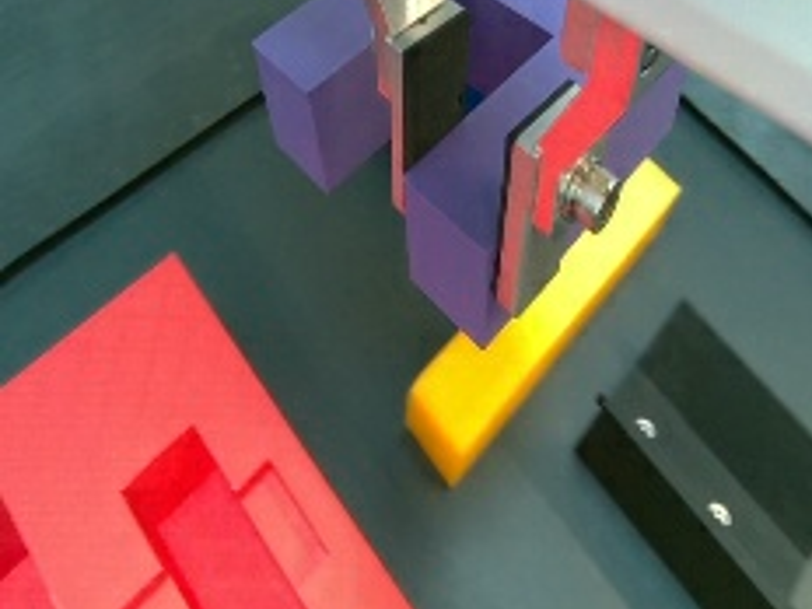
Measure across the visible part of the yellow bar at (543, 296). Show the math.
True span ≈ 19.9 cm
Opposite edges: (424, 446), (652, 162)
Span in pixels = √((652 − 424)² + (446 − 162)²) = 364 px
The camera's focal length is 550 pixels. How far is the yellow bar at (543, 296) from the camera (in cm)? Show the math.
Distance = focal length × true span ÷ span in pixels = 550 × 19.9 ÷ 364 = 30.1 cm
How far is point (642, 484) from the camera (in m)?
0.275
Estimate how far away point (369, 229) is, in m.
0.351
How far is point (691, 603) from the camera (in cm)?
28.5
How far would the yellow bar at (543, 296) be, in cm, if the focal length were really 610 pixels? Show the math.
Distance = focal length × true span ÷ span in pixels = 610 × 19.9 ÷ 364 = 33.3 cm
